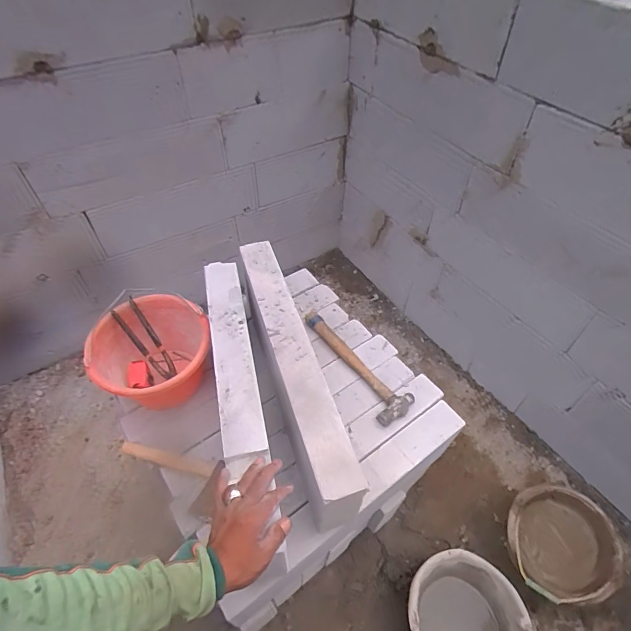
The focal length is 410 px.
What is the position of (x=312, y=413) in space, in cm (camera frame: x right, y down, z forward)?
(-0.5, 16.7, 69.7)

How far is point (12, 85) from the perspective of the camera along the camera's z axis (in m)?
1.029

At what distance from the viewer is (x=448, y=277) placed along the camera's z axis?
1.462 m

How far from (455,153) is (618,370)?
2.418 feet

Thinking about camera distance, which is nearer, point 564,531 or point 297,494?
point 297,494

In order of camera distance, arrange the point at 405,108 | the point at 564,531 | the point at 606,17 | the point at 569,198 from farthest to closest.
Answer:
the point at 405,108 > the point at 564,531 > the point at 569,198 > the point at 606,17

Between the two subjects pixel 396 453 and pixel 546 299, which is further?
pixel 546 299

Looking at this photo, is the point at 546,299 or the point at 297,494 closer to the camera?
the point at 297,494

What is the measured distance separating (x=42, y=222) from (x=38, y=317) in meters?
0.380

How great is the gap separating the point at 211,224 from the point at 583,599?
61.32 inches

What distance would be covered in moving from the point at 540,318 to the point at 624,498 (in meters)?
0.595

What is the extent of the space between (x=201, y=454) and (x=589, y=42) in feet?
3.718

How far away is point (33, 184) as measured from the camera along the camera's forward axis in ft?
3.850

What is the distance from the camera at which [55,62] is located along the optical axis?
3.328ft

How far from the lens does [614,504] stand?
1.249 m

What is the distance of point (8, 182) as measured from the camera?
1154 mm

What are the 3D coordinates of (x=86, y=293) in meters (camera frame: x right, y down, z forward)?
(-0.818, -0.079, 1.464)

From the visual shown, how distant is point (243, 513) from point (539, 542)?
989 millimetres

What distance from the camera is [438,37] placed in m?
1.085

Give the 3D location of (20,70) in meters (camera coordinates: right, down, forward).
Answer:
(-0.727, -0.604, 1.007)

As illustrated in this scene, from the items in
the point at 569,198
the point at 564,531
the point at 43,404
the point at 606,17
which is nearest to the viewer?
the point at 606,17

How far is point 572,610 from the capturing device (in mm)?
1127

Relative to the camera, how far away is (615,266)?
3.201 feet
